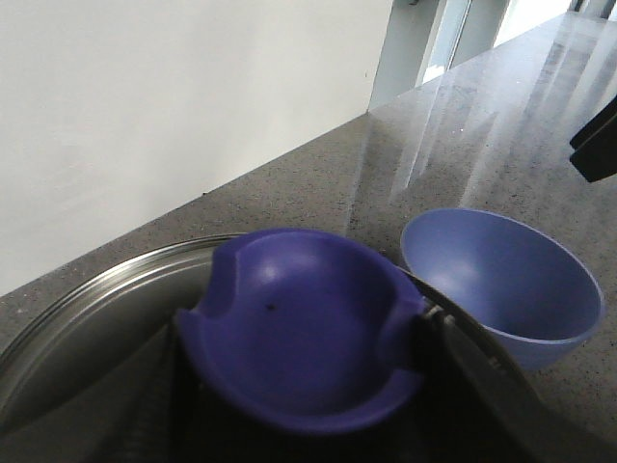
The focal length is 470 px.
What distance along the pointing axis separates the jaws from the lighter blue bowl at (511,275) (millimetres)? Answer in a sentence. The approach depth from the fingertips to the lighter blue bowl at (511,275) is about 263 mm.
How far do I shift left or right to line up with the lighter blue bowl at (511,275) (millimetres)? Answer in a sentence. Lining my fingers up with the lighter blue bowl at (511,275) takes a sideways move of 176 mm to the right.
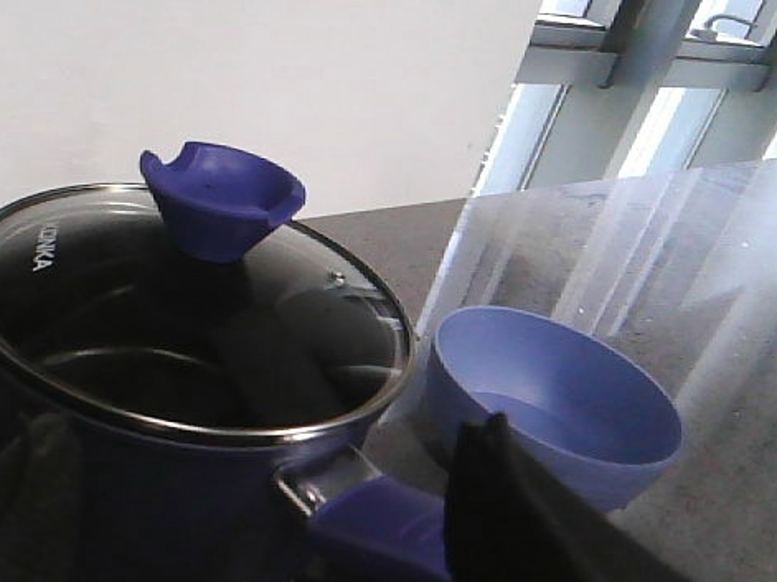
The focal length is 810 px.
What distance along the pointing axis separates the jaws from the metal-rimmed lid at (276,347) (millimetres)? Answer in a sentence. The approach depth from the fingertips to the metal-rimmed lid is about 147 mm.
How far do I shift left or right to line up with the metal-rimmed lid (millimetres)? Answer in a sentence. Lining my fingers up with the metal-rimmed lid takes a sideways move of 4 mm to the right.
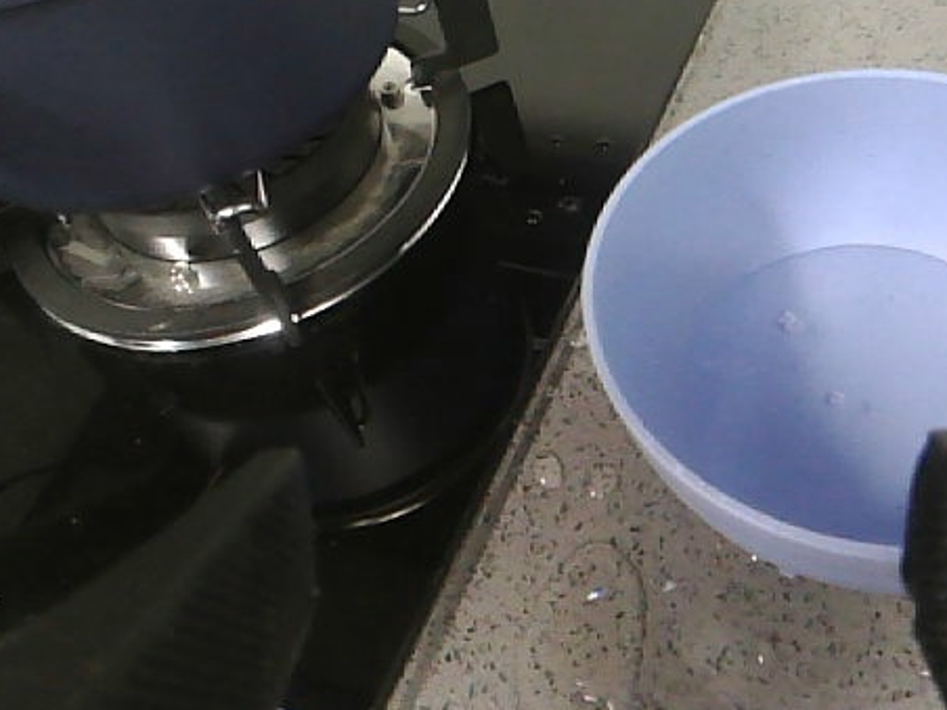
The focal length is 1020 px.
What distance along the pointing axis separates the jaws from the light blue bowl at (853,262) (millimetres)? Answer in a sentence. The approach depth from the fingertips to the light blue bowl is about 207 mm.
How far do I shift left or right to line up with the light blue bowl (millimetres)? Answer in a sentence. Lining my fingers up with the light blue bowl takes a sideways move of 79 mm to the right.
